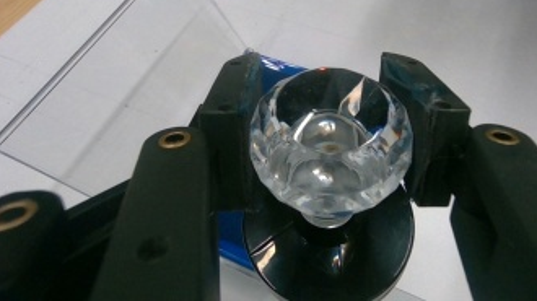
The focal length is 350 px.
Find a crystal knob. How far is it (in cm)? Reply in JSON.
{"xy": [329, 126], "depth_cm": 9.8}
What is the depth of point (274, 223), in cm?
10.4
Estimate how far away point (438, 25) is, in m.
0.285
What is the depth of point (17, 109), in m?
0.267
